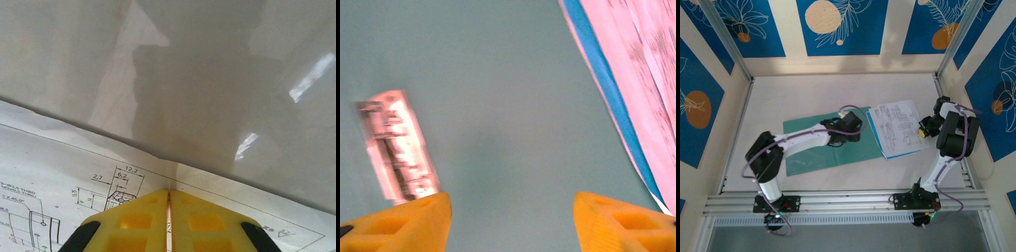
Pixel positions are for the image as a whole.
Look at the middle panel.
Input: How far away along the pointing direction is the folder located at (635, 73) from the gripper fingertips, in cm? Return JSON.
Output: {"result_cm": 13.9}
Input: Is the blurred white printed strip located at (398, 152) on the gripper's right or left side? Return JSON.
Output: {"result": "left"}
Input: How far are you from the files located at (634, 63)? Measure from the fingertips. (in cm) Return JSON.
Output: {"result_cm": 19.4}
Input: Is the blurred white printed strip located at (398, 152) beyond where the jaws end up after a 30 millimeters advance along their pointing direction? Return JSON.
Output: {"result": true}
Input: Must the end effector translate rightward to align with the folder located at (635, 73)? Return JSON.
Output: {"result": true}
